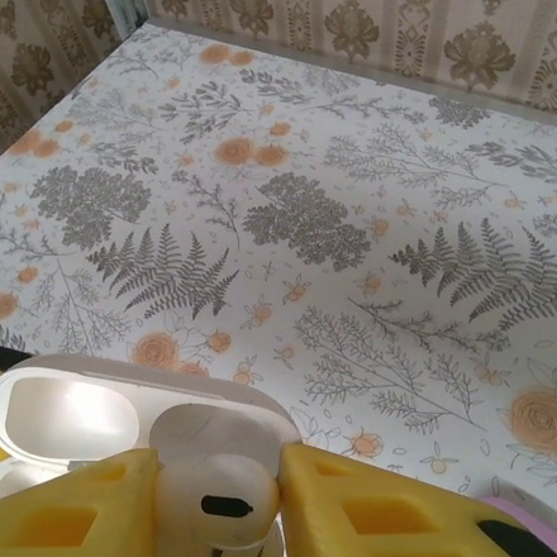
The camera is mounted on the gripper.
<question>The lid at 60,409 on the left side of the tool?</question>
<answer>yes</answer>
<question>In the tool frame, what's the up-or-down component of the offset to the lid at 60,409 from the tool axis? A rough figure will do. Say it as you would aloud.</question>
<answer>up by twelve millimetres</answer>
